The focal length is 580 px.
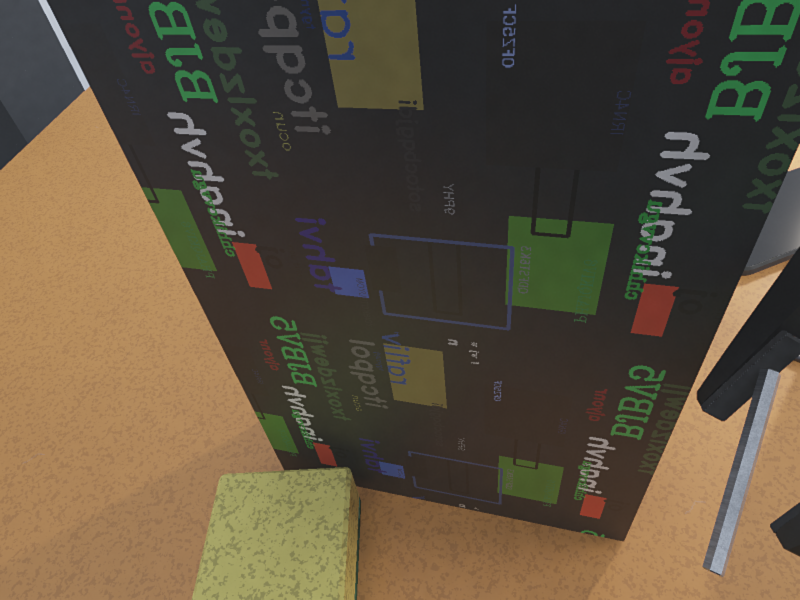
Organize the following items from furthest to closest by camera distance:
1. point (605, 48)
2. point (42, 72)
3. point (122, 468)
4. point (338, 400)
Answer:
point (42, 72)
point (122, 468)
point (338, 400)
point (605, 48)

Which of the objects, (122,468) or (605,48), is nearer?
(605,48)

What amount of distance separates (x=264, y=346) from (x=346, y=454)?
0.08 m

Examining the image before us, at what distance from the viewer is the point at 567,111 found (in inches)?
5.16

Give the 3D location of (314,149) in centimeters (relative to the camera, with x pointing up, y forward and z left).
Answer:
(4.1, 15.7, 2.3)

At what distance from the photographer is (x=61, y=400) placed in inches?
14.68

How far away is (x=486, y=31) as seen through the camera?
123 mm

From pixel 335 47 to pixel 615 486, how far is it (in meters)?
0.20

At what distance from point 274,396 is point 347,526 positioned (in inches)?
2.65

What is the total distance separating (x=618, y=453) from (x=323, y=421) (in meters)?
0.13

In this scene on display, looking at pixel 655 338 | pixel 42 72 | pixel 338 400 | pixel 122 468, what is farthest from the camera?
pixel 42 72

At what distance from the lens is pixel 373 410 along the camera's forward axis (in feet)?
0.81

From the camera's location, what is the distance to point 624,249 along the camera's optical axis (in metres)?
0.15

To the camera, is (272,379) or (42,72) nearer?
(272,379)

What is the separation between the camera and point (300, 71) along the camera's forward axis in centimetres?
14.1

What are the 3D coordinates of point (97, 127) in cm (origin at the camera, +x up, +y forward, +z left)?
(19.1, 63.8, 33.4)

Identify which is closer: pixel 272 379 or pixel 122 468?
pixel 272 379

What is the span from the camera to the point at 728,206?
0.452ft

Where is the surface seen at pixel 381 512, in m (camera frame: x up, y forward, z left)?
(-0.110, 0.299, 0.010)

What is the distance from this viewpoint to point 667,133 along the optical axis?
0.423ft

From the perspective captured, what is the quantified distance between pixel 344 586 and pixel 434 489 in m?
0.07

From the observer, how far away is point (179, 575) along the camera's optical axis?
287 mm

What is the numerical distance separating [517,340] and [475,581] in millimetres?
143
